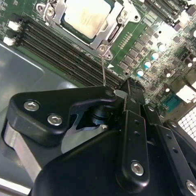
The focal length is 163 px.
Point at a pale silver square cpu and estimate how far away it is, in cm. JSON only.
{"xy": [87, 16], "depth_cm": 17.7}
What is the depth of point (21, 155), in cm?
6.9
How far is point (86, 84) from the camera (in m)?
0.228
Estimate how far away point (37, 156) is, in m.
0.063
